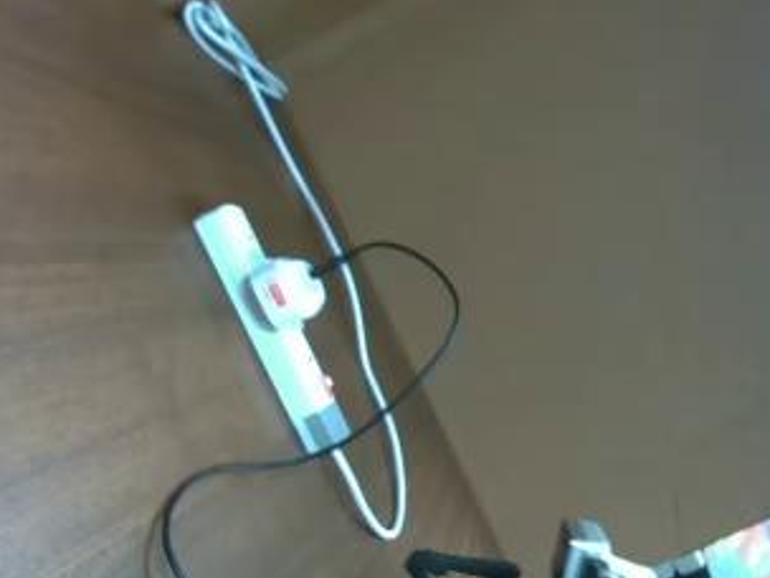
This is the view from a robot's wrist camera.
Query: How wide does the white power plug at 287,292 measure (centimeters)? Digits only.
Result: 4.7
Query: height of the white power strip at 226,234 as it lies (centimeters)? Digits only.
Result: 2.5
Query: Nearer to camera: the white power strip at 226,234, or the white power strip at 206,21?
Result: white power strip at 226,234
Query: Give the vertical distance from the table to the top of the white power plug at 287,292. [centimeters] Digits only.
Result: 5.9
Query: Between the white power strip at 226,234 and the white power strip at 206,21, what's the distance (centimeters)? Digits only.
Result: 30.2
